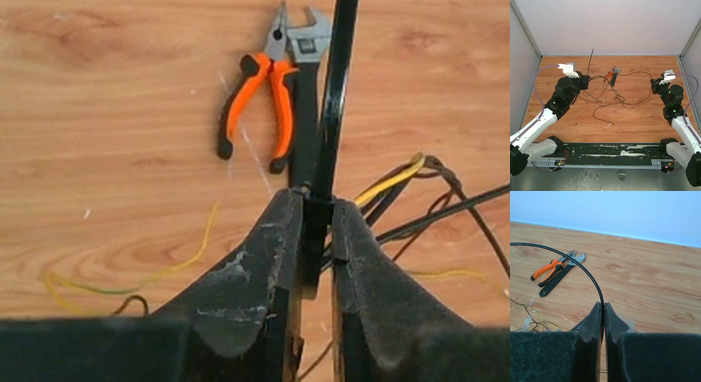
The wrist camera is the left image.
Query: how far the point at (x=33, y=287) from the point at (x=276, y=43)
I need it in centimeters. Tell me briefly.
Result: ~25.5 cm
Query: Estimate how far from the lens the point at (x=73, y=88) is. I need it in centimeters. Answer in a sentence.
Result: Its depth is about 45.8 cm.
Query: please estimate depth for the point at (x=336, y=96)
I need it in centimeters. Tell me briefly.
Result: Close to 13.2 cm.
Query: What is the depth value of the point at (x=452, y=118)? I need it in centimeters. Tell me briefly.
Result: 55.1 cm.
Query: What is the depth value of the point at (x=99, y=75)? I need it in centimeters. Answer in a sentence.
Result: I'd say 46.8 cm.
